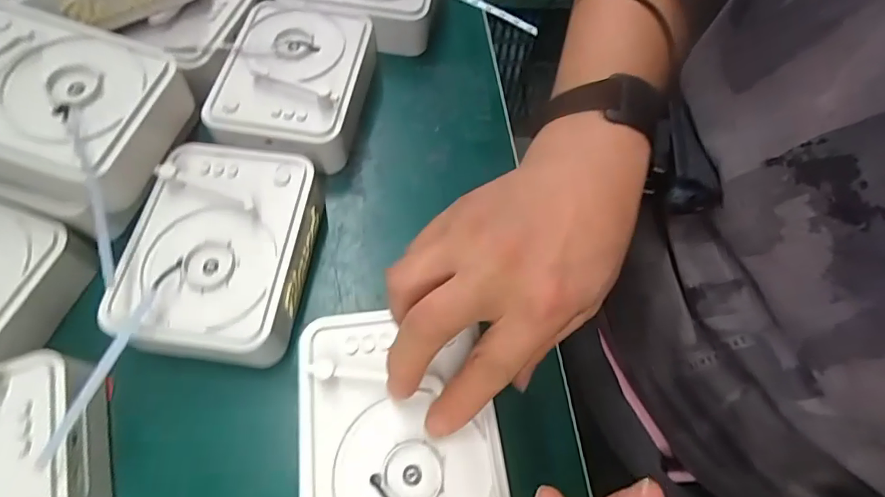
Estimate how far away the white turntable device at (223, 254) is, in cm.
30.6
